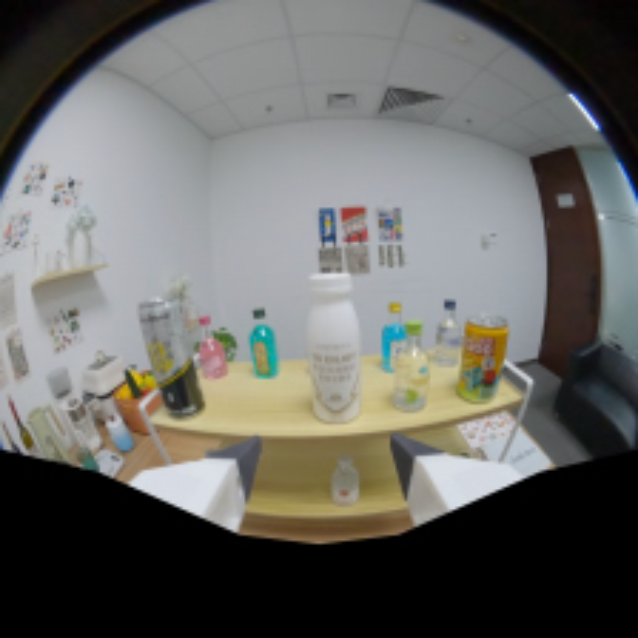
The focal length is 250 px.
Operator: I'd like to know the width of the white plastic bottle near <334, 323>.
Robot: roughly 5 cm
